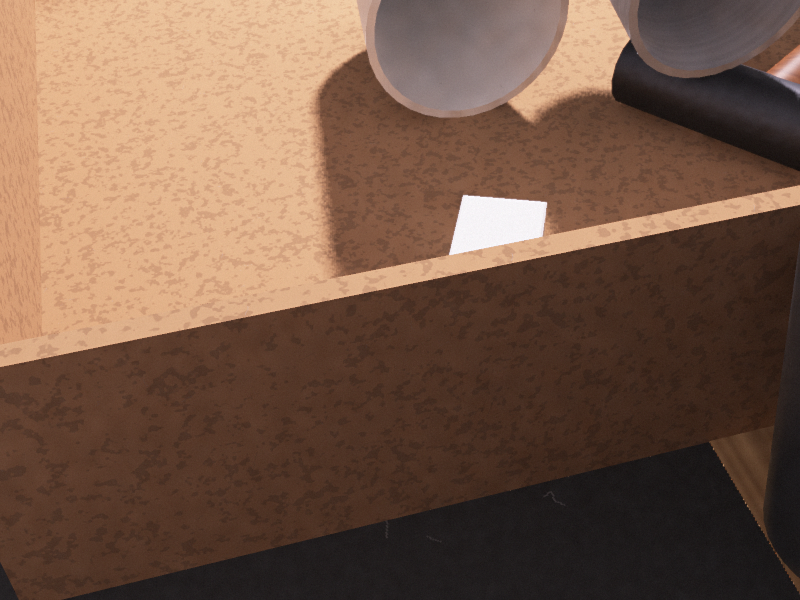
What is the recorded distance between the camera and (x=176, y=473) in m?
0.225

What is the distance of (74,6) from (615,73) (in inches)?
9.70

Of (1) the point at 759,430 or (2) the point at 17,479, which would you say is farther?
(1) the point at 759,430

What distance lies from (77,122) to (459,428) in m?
0.226

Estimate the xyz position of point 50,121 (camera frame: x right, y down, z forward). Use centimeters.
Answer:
(-13.2, -6.8, 39.4)

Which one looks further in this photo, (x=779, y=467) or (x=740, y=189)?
(x=740, y=189)

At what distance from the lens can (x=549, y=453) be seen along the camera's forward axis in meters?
0.256

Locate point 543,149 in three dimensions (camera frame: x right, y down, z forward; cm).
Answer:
(5.1, -5.3, 36.9)

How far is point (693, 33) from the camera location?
1.191 ft

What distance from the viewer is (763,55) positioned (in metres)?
0.414

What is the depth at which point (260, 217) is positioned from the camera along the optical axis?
34.5 cm

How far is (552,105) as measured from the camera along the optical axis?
391 millimetres

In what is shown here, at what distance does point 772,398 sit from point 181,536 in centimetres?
15.1

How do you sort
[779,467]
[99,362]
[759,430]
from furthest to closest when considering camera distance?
1. [759,430]
2. [779,467]
3. [99,362]

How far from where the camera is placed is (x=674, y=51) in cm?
35.6

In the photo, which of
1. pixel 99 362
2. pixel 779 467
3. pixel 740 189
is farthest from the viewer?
pixel 740 189

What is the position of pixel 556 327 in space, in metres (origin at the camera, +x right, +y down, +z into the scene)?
(0.034, 0.006, 0.227)

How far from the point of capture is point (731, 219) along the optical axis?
0.722 feet

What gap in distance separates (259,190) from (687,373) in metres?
0.167

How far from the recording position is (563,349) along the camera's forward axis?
23.3 centimetres

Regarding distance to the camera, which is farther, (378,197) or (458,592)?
(378,197)

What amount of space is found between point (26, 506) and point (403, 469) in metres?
0.084

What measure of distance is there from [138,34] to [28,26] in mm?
44
